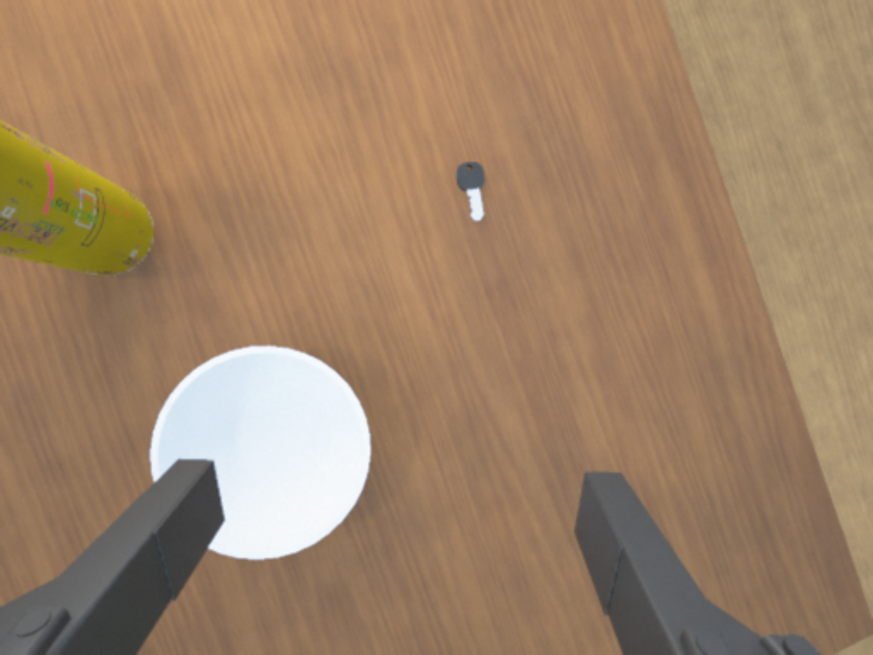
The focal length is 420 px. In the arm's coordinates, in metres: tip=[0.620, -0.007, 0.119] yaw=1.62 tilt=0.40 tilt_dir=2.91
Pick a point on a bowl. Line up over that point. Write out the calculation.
Bowl: pixel (268, 446)
Where the gripper would land: (394, 409)
Gap right in the image ≈ -0.074 m
Gap up in the image ≈ -0.022 m
Image right, in the arm's axes = (cos(yaw), sin(yaw)) = (cos(1.62), sin(1.62)) = (-0.049, 0.999)
Image up, in the arm's axes = (-sin(yaw), cos(yaw)) = (-0.999, -0.049)
Move = gap right × image right + gap up × image up = -0.074 × (-0.049, 0.999) + (-0.022) × (-0.999, -0.049) = (0.026, -0.073) m
Goal = tip + move = (0.620, -0.007) + (0.026, -0.073) = (0.646, -0.080) m
Length of the move = √(0.026² + (-0.073)²) = 0.077 m
Already lined up (within 0.02 m)? 0.077 ≥ 0.02, so no
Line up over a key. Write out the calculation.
Key: pixel (471, 185)
Where the gripper would land: (394, 409)
Gap right in the image ≈ 0.045 m
Gap up in the image ≈ 0.146 m
Image right, in the arm's axes = (cos(yaw), sin(yaw)) = (cos(1.62), sin(1.62)) = (-0.049, 0.999)
Image up, in the arm's axes = (-sin(yaw), cos(yaw)) = (-0.999, -0.049)
Move = gap right × image right + gap up × image up = 0.045 × (-0.049, 0.999) + 0.146 × (-0.999, -0.049) = (-0.148, 0.038) m
Goal = tip + move = (0.620, -0.007) + (-0.148, 0.038) = (0.472, 0.031) m
Length of the move = √((-0.148)² + 0.038²) = 0.153 m
Already lined up (within 0.02 m)? 0.153 ≥ 0.02, so no
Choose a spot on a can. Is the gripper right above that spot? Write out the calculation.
Can: pixel (67, 212)
Where the gripper would land: (394, 409)
Gap right in the image ≈ -0.146 m
Gap up in the image ≈ 0.096 m
Image right, in the arm's axes = (cos(yaw), sin(yaw)) = (cos(1.62), sin(1.62)) = (-0.049, 0.999)
Image up, in the arm's axes = (-sin(yaw), cos(yaw)) = (-0.999, -0.049)
Move = gap right × image right + gap up × image up = -0.146 × (-0.049, 0.999) + 0.096 × (-0.999, -0.049) = (-0.089, -0.151) m
Goal = tip + move = (0.620, -0.007) + (-0.089, -0.151) = (0.531, -0.158) m
Length of the move = √((-0.089)² + (-0.151)²) = 0.175 m
Lined up (within 0.02 m)? 0.175 ≥ 0.02, so no
